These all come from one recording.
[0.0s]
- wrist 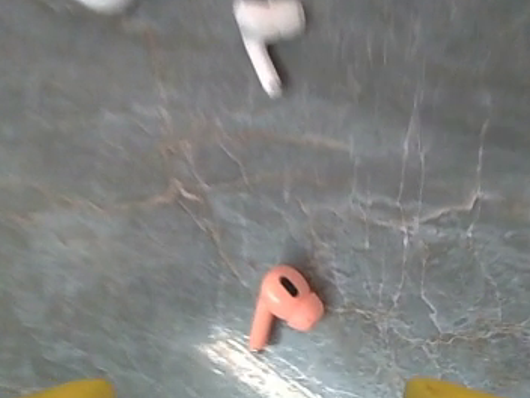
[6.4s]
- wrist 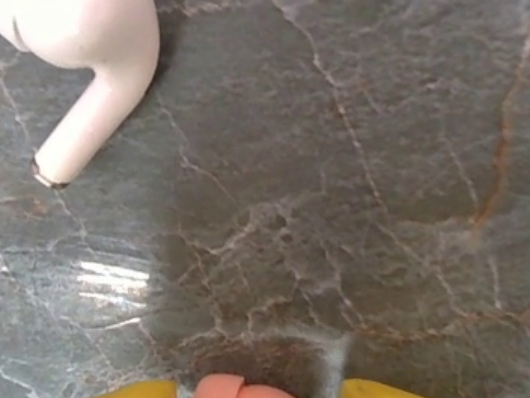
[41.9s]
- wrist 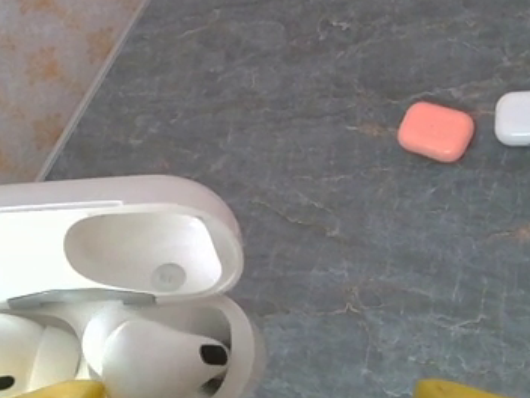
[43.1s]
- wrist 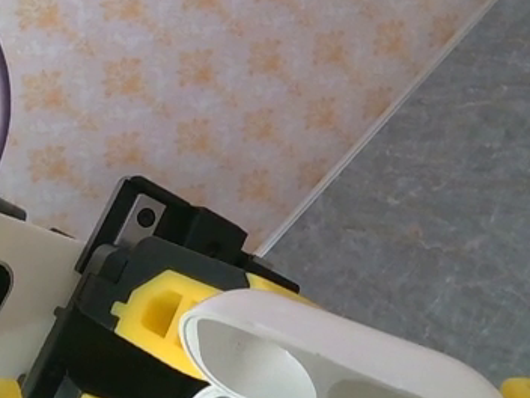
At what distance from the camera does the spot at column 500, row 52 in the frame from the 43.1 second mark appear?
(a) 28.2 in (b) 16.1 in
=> a
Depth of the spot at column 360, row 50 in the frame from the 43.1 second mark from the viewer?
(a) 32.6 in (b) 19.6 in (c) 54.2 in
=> a
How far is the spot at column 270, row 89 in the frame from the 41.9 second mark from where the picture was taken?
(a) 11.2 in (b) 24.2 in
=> b
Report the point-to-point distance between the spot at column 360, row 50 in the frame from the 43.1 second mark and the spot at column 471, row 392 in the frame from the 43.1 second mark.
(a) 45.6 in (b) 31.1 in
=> b
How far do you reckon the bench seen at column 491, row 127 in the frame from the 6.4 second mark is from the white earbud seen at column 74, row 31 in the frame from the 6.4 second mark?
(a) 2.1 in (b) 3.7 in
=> a
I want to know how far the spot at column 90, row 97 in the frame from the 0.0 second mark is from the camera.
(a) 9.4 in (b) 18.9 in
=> a
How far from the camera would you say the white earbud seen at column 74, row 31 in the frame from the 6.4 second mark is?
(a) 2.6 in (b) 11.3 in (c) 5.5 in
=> a
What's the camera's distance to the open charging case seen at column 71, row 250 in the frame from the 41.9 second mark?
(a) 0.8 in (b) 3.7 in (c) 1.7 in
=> b
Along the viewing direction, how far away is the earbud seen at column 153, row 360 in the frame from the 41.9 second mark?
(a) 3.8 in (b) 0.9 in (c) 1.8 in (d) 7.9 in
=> a
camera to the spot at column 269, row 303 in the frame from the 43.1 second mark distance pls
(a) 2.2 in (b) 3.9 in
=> b
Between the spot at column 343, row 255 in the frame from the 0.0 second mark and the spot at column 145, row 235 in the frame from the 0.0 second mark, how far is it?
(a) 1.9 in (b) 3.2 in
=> b
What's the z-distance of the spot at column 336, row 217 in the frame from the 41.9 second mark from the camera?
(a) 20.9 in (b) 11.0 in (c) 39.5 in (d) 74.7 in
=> a
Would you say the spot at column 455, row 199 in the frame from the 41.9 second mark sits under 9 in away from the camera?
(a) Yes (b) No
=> b
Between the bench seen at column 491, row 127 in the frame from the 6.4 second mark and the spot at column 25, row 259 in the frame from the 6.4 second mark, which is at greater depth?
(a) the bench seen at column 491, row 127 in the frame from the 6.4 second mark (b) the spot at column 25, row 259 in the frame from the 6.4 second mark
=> b
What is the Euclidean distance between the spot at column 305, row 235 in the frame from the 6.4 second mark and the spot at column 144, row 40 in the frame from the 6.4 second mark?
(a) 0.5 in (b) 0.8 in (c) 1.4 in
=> c
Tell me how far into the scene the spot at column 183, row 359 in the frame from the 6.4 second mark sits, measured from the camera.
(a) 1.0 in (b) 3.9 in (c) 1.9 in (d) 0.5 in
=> b
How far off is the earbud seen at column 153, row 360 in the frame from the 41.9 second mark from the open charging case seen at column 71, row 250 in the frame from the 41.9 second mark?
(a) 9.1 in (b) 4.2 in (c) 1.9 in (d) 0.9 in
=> d
